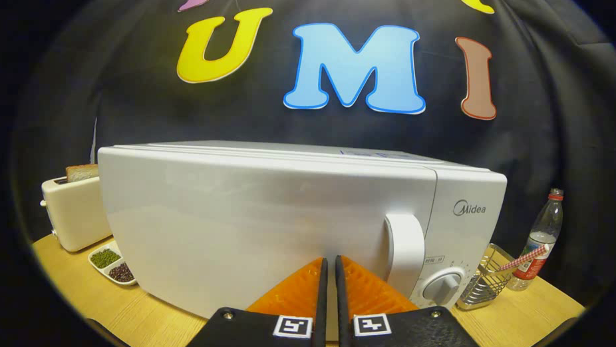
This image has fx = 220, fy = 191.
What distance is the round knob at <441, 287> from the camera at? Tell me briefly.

It's roughly 5.3 inches from the lens.

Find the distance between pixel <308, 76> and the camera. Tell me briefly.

The camera is 18.8 inches from pixel <308, 76>.

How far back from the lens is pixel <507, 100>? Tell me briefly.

It's roughly 16.2 inches from the lens.

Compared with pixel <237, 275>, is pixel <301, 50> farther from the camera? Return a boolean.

true

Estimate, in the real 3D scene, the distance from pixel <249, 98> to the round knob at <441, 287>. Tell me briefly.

22.0 inches

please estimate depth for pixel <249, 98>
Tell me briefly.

The depth is 19.9 inches.

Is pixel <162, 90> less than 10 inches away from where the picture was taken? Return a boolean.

false

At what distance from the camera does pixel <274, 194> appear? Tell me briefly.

It's about 5.4 inches away.

